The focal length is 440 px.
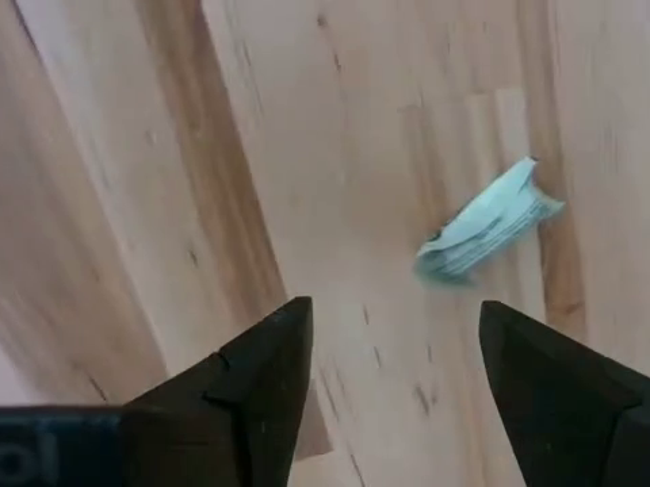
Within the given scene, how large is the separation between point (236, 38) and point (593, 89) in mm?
110

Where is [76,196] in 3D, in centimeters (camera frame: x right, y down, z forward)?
(-7.0, -1.3, 13.1)

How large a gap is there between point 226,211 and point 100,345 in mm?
58

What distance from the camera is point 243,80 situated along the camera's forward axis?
12.6cm

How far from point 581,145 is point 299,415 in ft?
0.396

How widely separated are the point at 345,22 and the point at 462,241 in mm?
75

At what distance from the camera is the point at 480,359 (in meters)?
0.154

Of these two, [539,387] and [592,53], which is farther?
[592,53]

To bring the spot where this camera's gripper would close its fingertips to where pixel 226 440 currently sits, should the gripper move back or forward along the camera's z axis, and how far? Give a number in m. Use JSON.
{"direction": "back", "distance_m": 0.050}

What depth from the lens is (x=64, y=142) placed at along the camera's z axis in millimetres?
127

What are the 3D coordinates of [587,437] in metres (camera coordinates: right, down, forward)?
(0.039, 0.029, 0.061)

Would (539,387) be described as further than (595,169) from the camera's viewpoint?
No

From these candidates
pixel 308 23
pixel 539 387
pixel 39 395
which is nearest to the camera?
pixel 539 387

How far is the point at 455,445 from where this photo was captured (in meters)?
0.163

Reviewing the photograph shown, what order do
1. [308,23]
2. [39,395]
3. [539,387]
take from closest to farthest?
1. [539,387]
2. [308,23]
3. [39,395]

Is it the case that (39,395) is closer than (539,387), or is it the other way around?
(539,387)

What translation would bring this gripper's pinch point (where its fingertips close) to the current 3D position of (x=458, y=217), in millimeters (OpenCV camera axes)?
(24, -29, 31)

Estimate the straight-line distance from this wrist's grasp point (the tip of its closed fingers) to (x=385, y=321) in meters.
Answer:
0.040

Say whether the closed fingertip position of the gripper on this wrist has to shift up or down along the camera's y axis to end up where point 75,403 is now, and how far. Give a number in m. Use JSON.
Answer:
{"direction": "down", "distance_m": 0.031}

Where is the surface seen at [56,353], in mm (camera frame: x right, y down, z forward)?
(-83, 34, 142)

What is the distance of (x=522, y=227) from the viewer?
14.1cm

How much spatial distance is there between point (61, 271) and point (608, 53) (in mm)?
180

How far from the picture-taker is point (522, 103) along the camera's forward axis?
5.20 inches

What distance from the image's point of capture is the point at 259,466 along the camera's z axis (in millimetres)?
71

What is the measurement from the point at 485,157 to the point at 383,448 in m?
0.111

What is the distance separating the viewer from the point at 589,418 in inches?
2.36

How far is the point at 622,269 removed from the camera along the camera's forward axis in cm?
15.0
